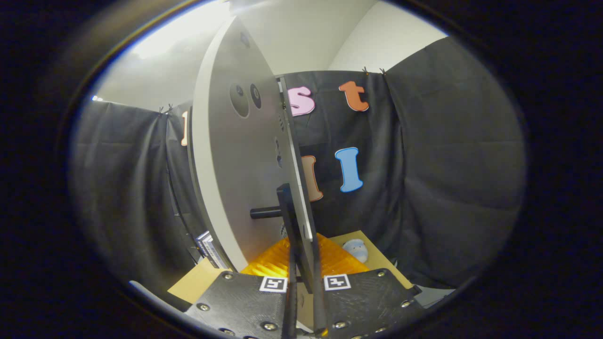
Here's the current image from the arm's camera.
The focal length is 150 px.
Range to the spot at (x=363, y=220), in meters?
About 0.887 m from the camera.

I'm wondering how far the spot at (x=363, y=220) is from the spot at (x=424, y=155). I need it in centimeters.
Roughly 57.5 cm in a straight line.

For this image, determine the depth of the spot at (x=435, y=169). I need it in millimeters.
Estimated at 578 mm.

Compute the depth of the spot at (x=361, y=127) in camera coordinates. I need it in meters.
The depth is 0.811 m.

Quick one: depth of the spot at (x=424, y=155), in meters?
Somewhere near 0.639 m.

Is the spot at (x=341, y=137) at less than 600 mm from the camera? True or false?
false

